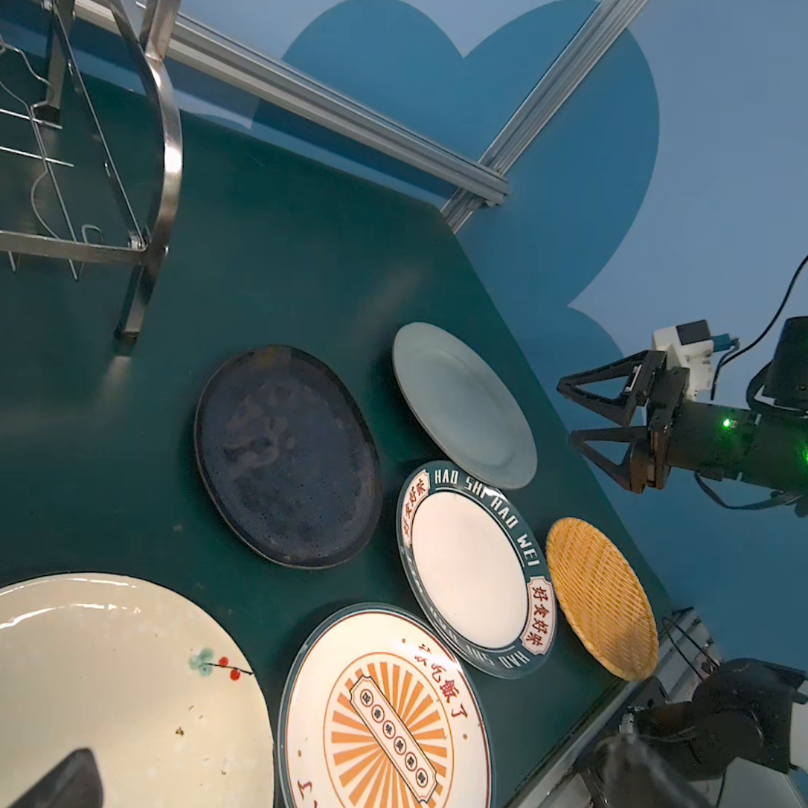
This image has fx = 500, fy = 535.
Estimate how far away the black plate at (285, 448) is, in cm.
38.1
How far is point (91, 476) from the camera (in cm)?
31.2
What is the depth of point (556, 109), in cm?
78.8
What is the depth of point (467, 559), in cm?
47.9
